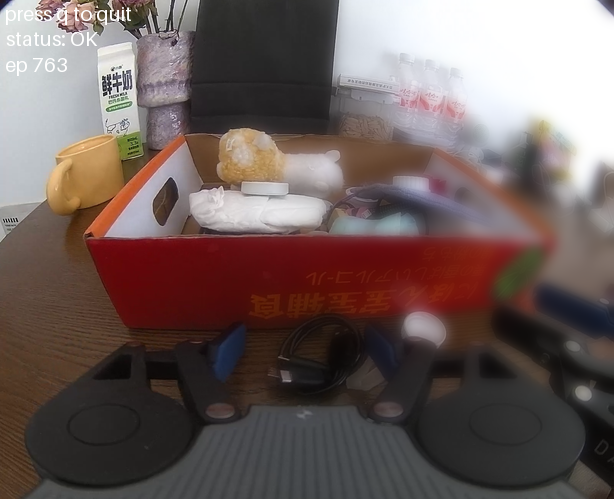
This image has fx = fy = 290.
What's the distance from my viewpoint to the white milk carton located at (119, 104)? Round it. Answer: The camera is 15 inches from the white milk carton located at (119, 104).
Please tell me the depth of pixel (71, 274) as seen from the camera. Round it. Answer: 8 inches, roughly.
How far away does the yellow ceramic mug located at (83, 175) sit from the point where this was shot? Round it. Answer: 10 inches.
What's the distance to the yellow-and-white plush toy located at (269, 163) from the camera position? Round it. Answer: It's 9 inches away.
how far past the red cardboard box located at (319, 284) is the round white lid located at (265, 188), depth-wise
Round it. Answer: Estimated 3 inches.
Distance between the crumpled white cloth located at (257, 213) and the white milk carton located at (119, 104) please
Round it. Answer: About 17 inches apart.
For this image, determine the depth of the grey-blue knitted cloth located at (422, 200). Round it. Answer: It's 7 inches away.
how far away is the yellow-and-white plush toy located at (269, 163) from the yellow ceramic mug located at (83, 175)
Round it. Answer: I'd say 9 inches.
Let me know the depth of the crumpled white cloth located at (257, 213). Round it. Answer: It's 8 inches away.
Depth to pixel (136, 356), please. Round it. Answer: Depth: 3 inches.
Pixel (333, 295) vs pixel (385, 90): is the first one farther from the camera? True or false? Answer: false
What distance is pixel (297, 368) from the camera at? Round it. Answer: 5 inches, roughly.
